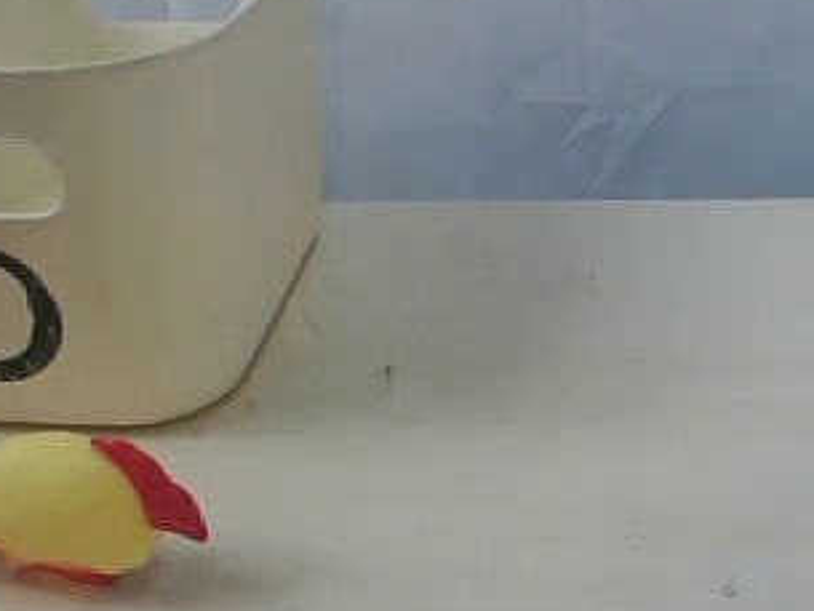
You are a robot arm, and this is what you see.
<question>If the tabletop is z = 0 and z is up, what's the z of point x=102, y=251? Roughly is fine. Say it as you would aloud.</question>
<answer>eight centimetres</answer>
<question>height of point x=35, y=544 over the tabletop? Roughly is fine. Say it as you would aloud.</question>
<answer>three centimetres</answer>
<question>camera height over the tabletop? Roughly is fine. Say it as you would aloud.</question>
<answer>twenty-seven centimetres</answer>
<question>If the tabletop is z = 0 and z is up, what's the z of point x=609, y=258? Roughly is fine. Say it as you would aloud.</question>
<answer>zero centimetres</answer>
